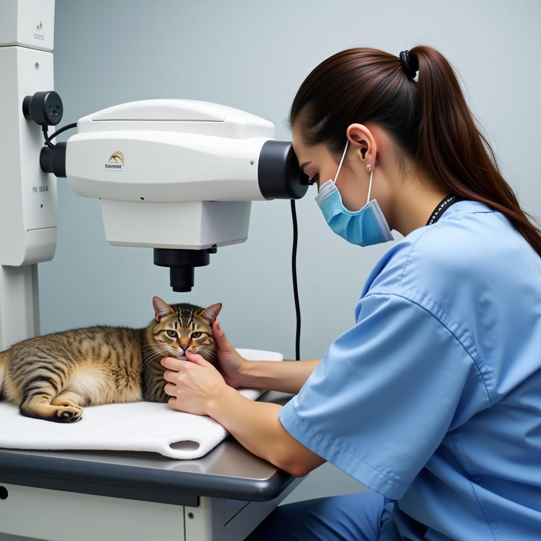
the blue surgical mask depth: 4 ft.
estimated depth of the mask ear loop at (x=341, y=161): 4 ft.
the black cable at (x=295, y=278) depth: 5 ft.
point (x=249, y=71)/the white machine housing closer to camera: The white machine housing.
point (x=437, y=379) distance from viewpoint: 4 ft.
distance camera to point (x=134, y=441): 4 ft.
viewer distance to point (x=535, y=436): 4 ft.
